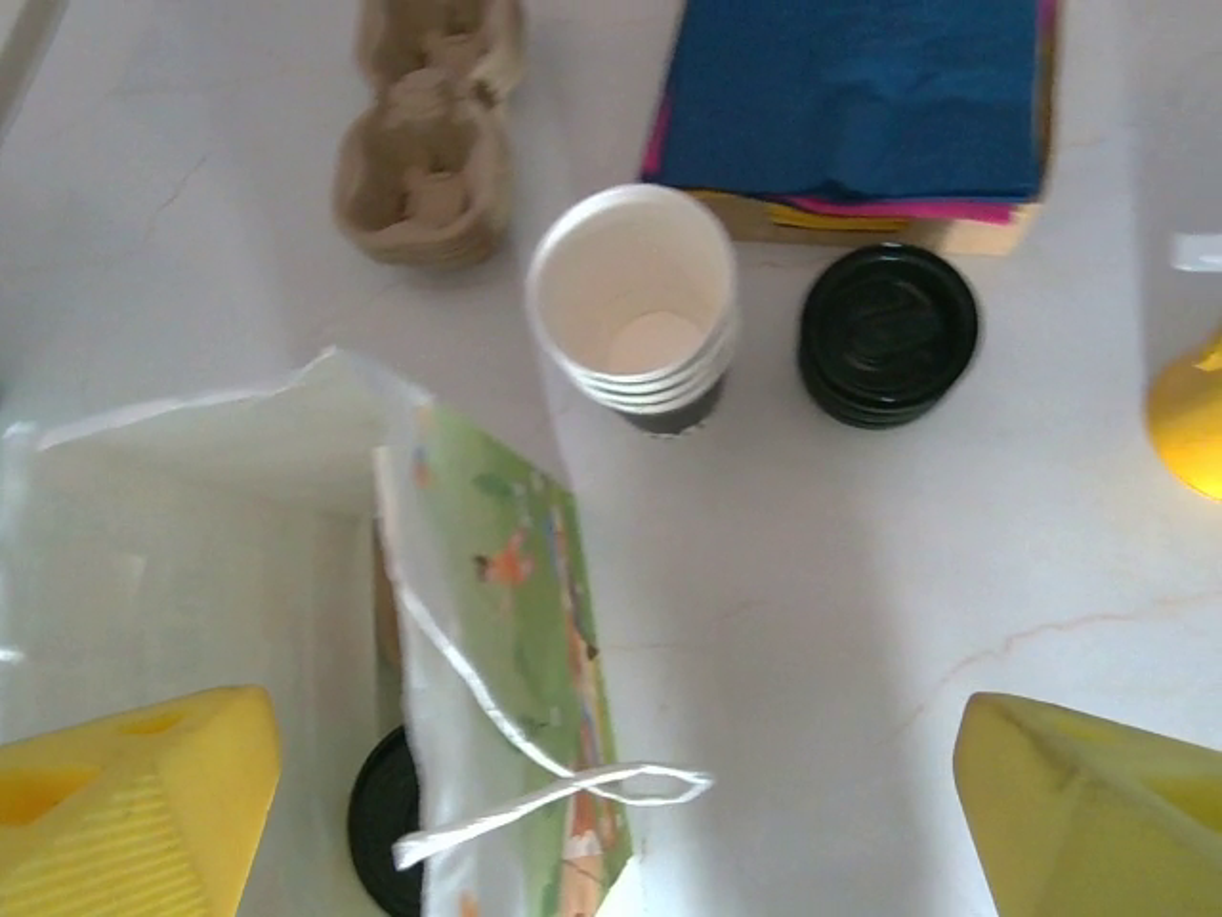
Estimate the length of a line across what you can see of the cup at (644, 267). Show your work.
Actual span: about 9.8 cm
Edge pixels: (602, 404), (669, 189)
Span in pixels = sqrt((669 - 602)^2 + (404 - 189)^2) = 225 px
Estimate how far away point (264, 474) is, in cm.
31.1
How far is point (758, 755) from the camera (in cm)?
41.1
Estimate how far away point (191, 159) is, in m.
0.586
